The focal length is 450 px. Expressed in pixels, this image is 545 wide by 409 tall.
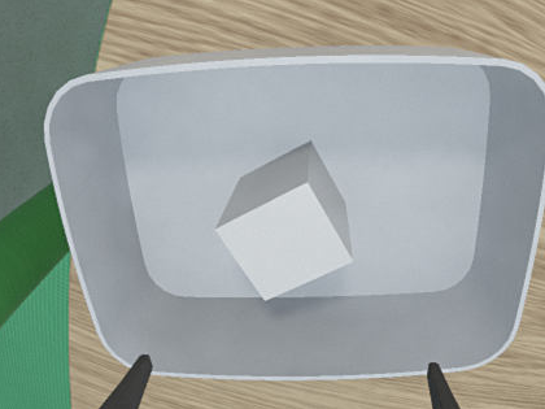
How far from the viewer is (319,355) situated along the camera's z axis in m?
0.254

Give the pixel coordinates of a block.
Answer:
(287, 222)

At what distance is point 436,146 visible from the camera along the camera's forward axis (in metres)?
0.259

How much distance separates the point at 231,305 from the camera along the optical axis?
1.010ft

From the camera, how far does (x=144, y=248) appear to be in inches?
12.16

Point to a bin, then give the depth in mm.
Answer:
(396, 172), 268 mm

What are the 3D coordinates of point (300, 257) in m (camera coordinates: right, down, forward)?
(0.013, 0.026, 0.215)

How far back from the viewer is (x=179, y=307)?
310mm

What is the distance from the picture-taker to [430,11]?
9.07 inches

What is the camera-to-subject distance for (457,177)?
265mm

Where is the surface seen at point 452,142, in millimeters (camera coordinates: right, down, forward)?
(110, -39, 257)

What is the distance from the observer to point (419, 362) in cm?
23.7
